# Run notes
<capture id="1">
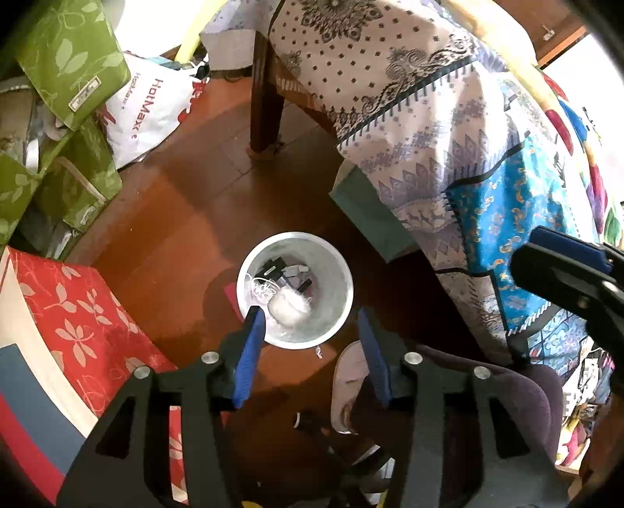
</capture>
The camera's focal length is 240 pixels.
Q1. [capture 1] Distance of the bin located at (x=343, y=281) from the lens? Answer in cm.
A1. ~39.9 centimeters

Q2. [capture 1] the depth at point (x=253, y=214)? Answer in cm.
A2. ~56.7 centimeters

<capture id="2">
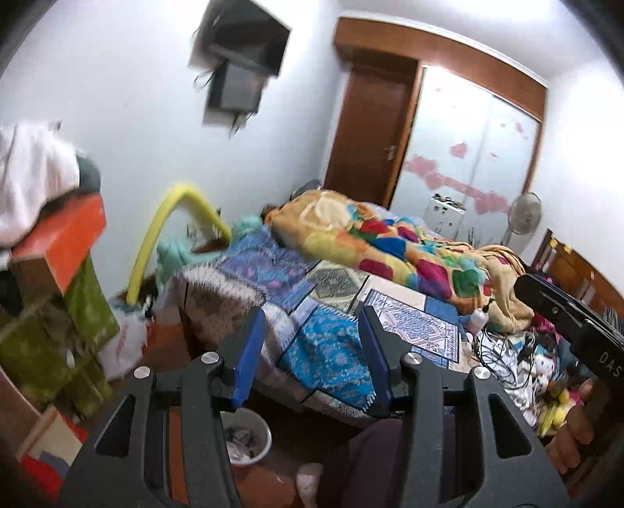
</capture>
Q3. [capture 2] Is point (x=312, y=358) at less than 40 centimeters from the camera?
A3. No

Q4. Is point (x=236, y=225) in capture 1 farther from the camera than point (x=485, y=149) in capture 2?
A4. No

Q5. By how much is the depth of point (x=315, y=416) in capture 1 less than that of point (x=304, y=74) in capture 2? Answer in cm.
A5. 130.1 centimeters

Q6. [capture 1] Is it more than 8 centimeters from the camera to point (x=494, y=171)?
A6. Yes

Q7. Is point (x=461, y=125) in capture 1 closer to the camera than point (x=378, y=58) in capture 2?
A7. Yes

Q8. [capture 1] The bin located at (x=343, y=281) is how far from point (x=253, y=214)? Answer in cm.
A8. ~29.4 centimeters

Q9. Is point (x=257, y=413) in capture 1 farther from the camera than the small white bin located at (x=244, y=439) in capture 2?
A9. No

